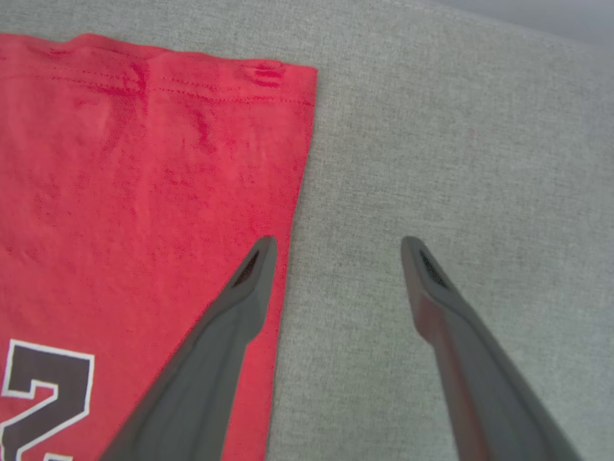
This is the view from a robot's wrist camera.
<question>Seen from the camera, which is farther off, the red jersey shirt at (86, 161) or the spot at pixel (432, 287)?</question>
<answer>red jersey shirt at (86, 161)</answer>
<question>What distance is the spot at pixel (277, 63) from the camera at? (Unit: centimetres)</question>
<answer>17.1</answer>
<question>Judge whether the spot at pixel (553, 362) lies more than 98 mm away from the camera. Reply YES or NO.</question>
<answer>YES</answer>
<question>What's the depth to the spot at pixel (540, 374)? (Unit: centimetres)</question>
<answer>18.1</answer>
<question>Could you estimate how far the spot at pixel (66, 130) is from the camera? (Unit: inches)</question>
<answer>6.6</answer>
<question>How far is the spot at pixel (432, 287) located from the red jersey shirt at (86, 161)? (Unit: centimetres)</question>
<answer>17.8</answer>
